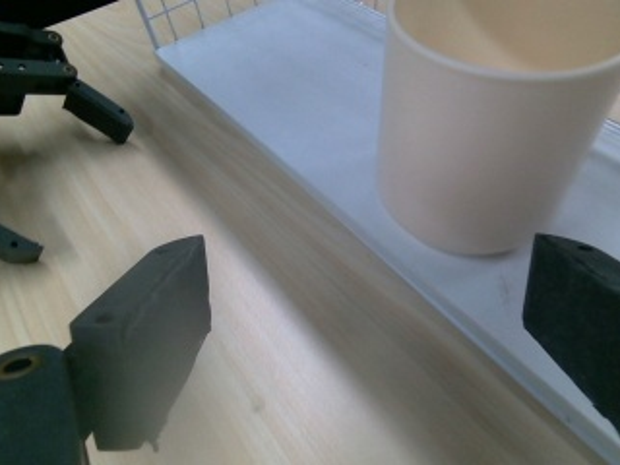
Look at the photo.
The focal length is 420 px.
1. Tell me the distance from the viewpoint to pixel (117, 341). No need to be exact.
About 6 cm.
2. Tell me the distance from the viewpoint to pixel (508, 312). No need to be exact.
About 16 cm.
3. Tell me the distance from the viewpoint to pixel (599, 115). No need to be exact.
About 13 cm.
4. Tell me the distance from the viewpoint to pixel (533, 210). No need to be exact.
About 16 cm.
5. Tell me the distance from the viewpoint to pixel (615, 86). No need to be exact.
About 12 cm.
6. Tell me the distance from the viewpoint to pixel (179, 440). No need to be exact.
About 16 cm.
